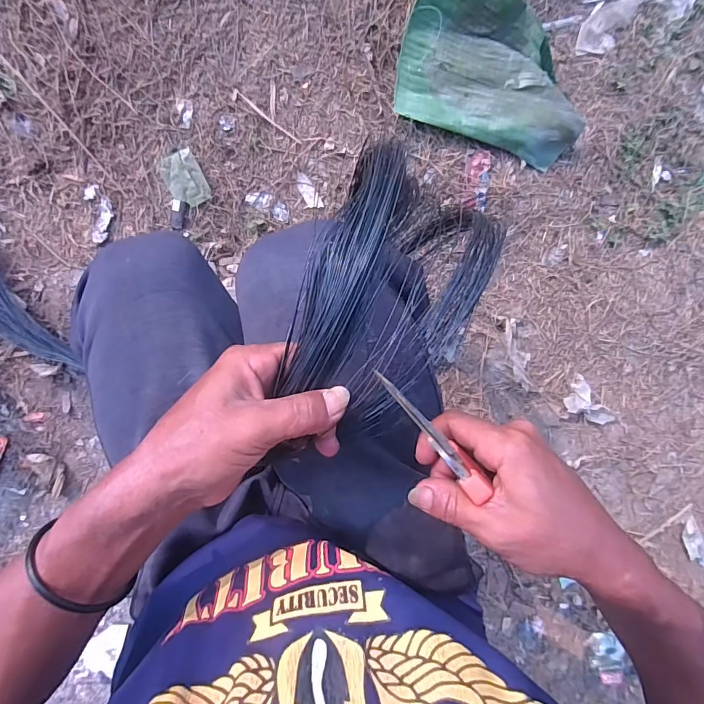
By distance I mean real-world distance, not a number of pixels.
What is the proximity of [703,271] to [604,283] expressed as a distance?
0.174m

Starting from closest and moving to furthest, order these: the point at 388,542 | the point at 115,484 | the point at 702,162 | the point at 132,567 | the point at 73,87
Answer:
the point at 115,484 → the point at 132,567 → the point at 388,542 → the point at 73,87 → the point at 702,162

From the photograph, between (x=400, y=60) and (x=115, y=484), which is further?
(x=400, y=60)

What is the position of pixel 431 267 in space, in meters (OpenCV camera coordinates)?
(0.123, -0.133, 0.649)

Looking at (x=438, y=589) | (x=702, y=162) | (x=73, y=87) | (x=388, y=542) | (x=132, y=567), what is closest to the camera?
(x=132, y=567)

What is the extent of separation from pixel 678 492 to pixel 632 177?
1.739 ft

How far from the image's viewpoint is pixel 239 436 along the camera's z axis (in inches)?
8.42

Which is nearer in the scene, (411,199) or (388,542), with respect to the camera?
(388,542)

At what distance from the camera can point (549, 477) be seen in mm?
248

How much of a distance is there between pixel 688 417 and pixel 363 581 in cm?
71.5

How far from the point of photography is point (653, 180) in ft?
2.184

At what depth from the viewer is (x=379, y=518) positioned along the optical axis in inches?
13.33

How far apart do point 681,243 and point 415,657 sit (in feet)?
2.429

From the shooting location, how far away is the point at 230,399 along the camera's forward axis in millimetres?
224

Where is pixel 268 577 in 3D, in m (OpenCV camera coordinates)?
(-0.058, 0.153, 0.294)

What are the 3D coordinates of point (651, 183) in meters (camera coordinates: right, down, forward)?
(0.473, -0.269, 0.666)

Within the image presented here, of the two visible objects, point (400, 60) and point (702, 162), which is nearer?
point (400, 60)

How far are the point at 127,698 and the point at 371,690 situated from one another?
13.5 centimetres

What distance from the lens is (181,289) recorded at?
0.388 m

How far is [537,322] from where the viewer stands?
26.18 inches

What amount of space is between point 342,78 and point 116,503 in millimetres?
600

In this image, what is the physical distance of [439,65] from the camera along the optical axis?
1.889 feet

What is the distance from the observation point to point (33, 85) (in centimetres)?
53.8
